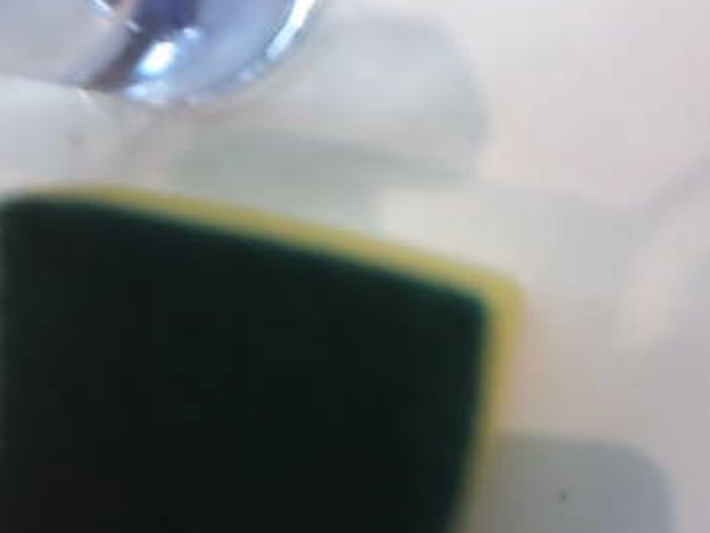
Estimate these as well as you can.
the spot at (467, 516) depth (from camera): 14 cm
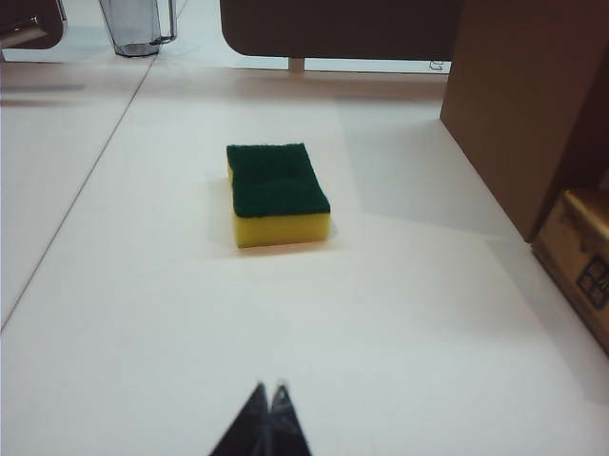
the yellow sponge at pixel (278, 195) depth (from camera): 32 cm
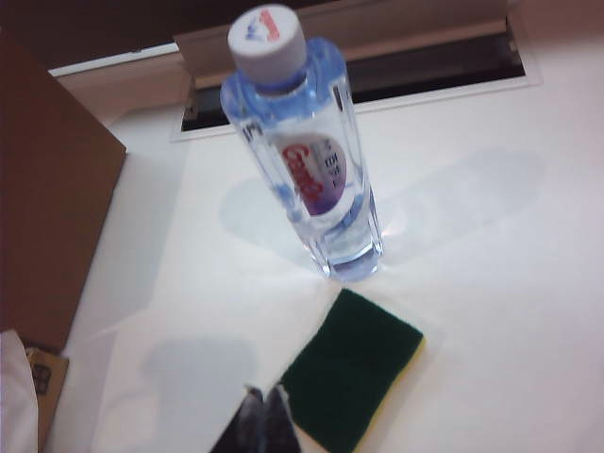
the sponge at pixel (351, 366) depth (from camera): 31 cm
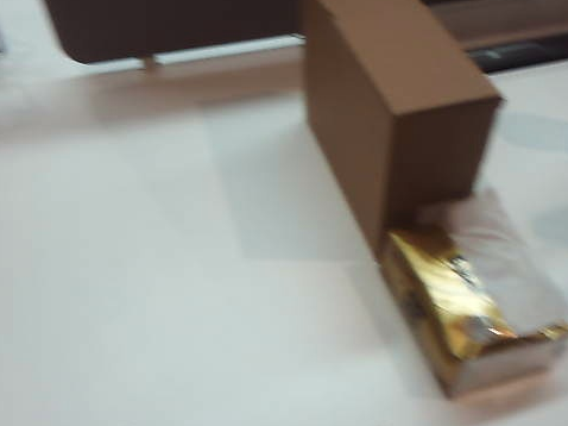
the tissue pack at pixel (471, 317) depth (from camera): 41 cm
